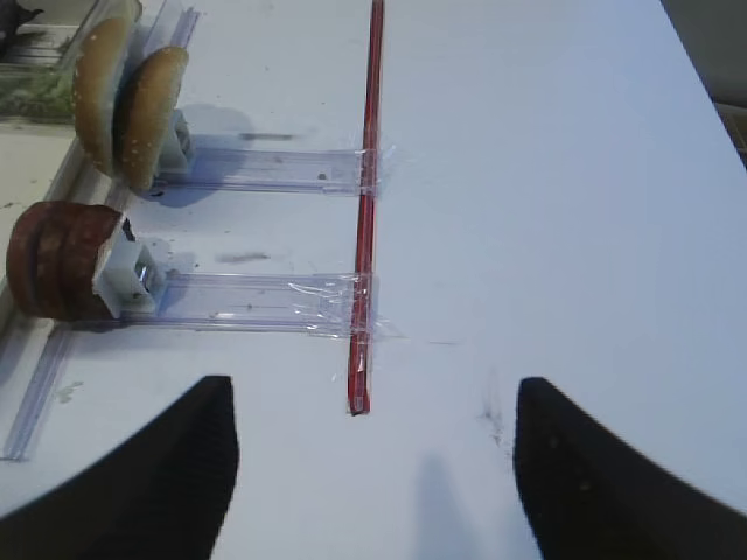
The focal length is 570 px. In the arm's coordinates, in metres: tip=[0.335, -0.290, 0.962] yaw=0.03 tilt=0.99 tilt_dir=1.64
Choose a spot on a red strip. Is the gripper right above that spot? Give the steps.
Red strip: pixel (358, 401)
Where the gripper would land: (394, 552)
Error right in the image ≈ -0.017 m
Error up in the image ≈ 0.072 m
Image right, in the arm's axes = (cos(yaw), sin(yaw)) = (cos(0.03), sin(0.03)) = (1.000, 0.030)
Image up, in the arm's axes = (-sin(yaw), cos(yaw)) = (-0.030, 1.000)
Move = error right × image right + error up × image up = -0.017 × (1.000, 0.030) + 0.072 × (-0.030, 1.000) = (-0.019, 0.071) m
Goal = tip + move = (0.335, -0.290) + (-0.019, 0.071) = (0.316, -0.219) m
Length of the move = √((-0.019)² + 0.071²) = 0.073 m
Lined up (within 0.02 m)? 0.073 ≥ 0.02, so no
